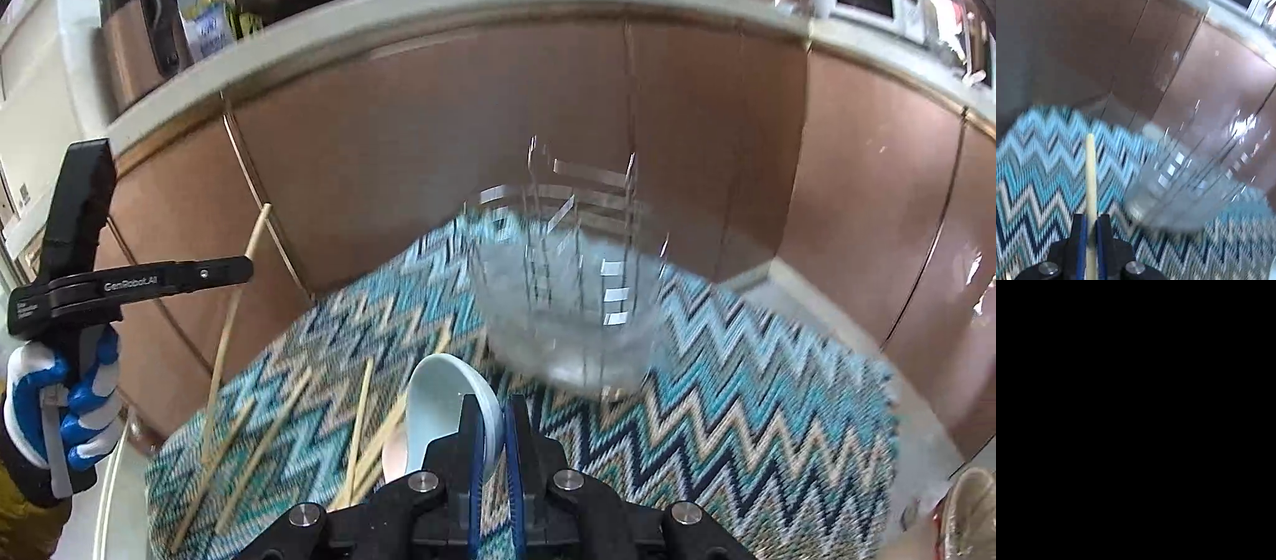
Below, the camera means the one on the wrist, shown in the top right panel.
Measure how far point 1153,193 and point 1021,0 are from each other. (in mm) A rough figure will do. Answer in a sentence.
The distance from point 1153,193 to point 1021,0 is 312 mm.
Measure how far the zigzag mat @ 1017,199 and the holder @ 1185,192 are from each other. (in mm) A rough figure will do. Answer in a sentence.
The distance from the zigzag mat @ 1017,199 to the holder @ 1185,192 is 214 mm.
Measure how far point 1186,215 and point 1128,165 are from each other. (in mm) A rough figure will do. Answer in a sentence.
The distance from point 1186,215 to point 1128,165 is 150 mm.
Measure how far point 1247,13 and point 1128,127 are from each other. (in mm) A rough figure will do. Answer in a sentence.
The distance from point 1247,13 to point 1128,127 is 1136 mm.
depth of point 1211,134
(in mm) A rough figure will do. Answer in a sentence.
The z-distance from the camera to point 1211,134 is 1219 mm.
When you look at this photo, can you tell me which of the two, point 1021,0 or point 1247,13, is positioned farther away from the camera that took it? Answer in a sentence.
Of point 1021,0 and point 1247,13, the camera is farther from point 1247,13.
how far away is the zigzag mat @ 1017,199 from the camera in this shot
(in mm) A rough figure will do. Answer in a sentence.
The z-distance from the camera to the zigzag mat @ 1017,199 is 274 mm.
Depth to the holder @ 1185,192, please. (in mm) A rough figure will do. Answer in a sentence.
The scene depth at the holder @ 1185,192 is 287 mm.
